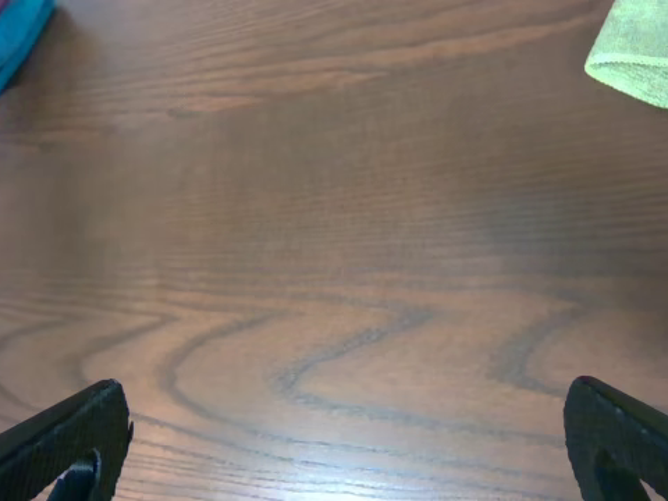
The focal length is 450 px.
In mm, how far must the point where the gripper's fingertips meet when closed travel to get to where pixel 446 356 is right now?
184

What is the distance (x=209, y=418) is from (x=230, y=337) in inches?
2.20

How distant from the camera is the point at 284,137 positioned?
0.357 meters

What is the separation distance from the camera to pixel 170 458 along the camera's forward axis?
1.028 ft

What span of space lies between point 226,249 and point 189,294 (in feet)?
0.144

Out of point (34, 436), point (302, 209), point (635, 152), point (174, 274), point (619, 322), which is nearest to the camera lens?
point (34, 436)

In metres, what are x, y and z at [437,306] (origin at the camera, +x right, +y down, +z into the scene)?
(0.063, 0.034, 0.275)

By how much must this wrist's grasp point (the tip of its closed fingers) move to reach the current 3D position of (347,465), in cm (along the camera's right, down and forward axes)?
(0.7, 9.4, 17.4)

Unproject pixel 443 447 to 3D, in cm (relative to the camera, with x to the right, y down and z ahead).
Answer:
(6.1, 11.0, 25.2)

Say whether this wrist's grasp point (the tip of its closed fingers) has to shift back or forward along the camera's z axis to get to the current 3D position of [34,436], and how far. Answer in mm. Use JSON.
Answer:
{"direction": "back", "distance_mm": 23}

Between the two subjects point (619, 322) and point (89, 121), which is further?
point (89, 121)

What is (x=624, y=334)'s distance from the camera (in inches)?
9.24

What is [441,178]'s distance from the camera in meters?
0.298

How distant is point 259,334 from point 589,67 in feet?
0.902

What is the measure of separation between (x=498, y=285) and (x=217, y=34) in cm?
34.2

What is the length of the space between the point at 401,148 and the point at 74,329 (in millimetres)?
307

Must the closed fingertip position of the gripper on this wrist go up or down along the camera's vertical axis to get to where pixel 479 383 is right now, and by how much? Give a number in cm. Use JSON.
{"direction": "down", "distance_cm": 4.1}

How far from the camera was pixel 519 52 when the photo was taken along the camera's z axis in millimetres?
303

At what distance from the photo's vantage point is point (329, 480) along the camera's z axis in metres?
0.270

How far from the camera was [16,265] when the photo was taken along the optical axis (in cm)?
43.3

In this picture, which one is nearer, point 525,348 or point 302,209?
point 525,348

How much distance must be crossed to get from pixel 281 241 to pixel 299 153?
7.1 centimetres

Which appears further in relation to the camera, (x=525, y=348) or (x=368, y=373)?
(x=368, y=373)

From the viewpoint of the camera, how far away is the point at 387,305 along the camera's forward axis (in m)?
0.287

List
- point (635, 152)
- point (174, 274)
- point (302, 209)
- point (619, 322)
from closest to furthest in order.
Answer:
point (619, 322)
point (635, 152)
point (302, 209)
point (174, 274)

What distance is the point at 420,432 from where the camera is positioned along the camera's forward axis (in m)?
0.258

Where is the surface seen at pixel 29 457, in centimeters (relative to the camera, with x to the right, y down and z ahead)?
(-4.7, 3.2, 7.1)
